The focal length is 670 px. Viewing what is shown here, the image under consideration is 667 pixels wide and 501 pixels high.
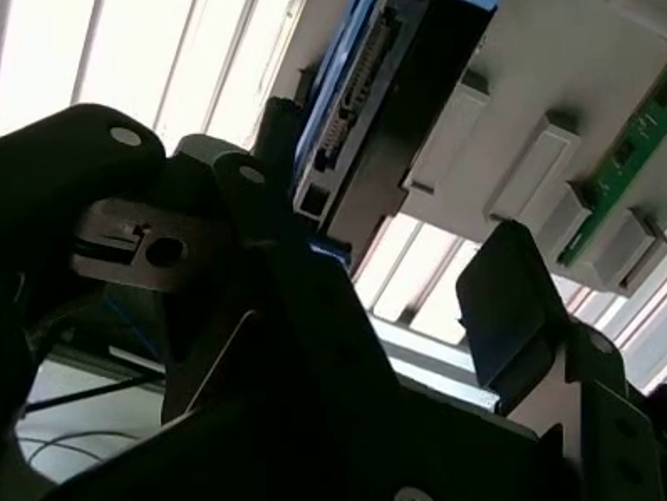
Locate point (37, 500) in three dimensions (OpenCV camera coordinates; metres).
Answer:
(-0.029, 0.024, 0.065)

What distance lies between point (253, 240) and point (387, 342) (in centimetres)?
30.1

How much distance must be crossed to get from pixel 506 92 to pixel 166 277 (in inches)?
8.88

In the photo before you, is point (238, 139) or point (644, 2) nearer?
point (644, 2)

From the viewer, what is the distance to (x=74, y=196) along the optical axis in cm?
9.1

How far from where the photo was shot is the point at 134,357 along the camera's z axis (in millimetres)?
1212

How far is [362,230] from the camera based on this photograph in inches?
6.55

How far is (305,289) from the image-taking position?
0.088m

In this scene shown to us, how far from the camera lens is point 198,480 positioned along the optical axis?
0.223 ft

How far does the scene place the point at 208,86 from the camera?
309mm

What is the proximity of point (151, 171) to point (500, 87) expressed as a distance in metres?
0.222

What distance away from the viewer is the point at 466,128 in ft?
0.974

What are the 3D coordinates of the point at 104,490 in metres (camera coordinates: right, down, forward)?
(-0.021, 0.023, 0.063)

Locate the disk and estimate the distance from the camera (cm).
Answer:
(381, 57), 14.3 cm

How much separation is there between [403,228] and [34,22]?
199mm

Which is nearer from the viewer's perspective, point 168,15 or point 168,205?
point 168,205

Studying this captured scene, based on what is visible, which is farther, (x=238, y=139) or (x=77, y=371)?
(x=77, y=371)

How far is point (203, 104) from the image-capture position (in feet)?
1.030
